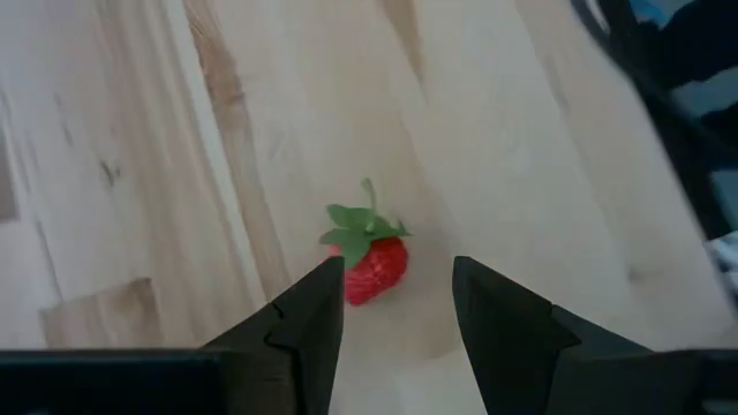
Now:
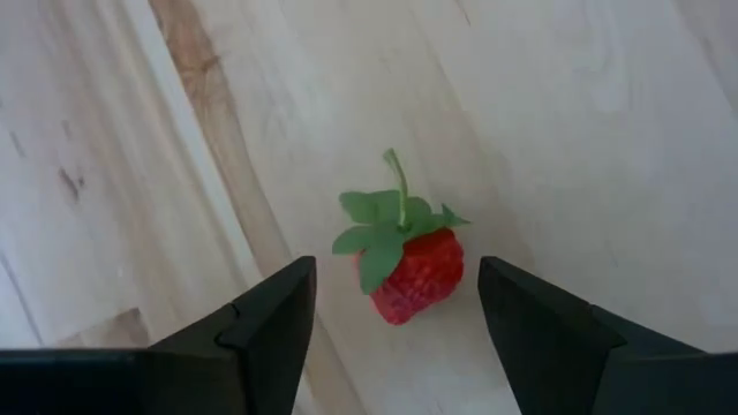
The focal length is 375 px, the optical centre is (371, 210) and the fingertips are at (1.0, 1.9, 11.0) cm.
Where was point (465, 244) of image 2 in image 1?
[410, 250]
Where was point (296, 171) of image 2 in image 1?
[292, 185]
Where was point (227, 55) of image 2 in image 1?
[251, 95]
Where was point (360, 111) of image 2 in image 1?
[344, 149]
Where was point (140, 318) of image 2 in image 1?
[151, 286]
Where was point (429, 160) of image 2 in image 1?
[390, 189]
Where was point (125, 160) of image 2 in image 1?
[157, 160]
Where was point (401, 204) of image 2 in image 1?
[370, 217]
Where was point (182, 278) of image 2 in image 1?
[191, 257]
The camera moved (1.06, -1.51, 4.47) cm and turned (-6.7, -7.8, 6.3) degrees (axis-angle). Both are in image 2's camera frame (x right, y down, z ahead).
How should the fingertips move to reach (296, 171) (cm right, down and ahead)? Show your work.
Match in image 1: (292, 185)
Lens distortion: small
Without the rotation = (292, 185) rotated by (6.7, 7.8, -6.3) degrees = (339, 147)
Shift in x = 339 - 296 = 43 px
Pixels from centre = 339 - 371 = -32 px
Depth = (focal length * move right - pixels from centre * move ahead) / shift = (375 * 1.06 - (-32) * 4.47) / 43 = (397.5 - (-143.04)) / 43 = 540.54 / 43 = 12.6 cm
Right of the camera = (x - centre x) * depth / focal length = (296 - 371) * 12.6 / 375 = -2.5 cm
Down from the camera = (y - centre y) * depth / focal length = (171 - 210) * 12.6 / 375 = -1.3 cm
From the fingertips = (right, down, depth) - fingertips = (-2.5, -1.3, 12.6) - (1.0, 1.9, 11.0) = (-3.5, -3.2, 1.6) cm
Is that point where the fingertips would close? no
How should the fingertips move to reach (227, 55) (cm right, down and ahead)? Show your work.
Match in image 1: (251, 95)
Lens distortion: small
Without the rotation = (251, 95) rotated by (6.7, 7.8, -6.3) degrees = (287, 62)
Shift in x = 287 - 227 = 60 px
Pixels from centre = 287 - 371 = -84 px
Depth = (focal length * move right - pixels from centre * move ahead) / shift = (375 * 1.06 - (-84) * 4.47) / 60 = (397.5 - (-375.48)) / 60 = 772.98 / 60 = 12.9 cm
Right of the camera = (x - centre x) * depth / focal length = (227 - 371) * 12.9 / 375 = -5.0 cm
Down from the camera = (y - centre y) * depth / focal length = (55 - 210) * 12.9 / 375 = -5.3 cm
From the fingertips = (right, down, depth) - fingertips = (-5.0, -5.3, 12.9) - (1.0, 1.9, 11.0) = (-6.0, -7.2, 1.9) cm
Is that point where the fingertips would close? no
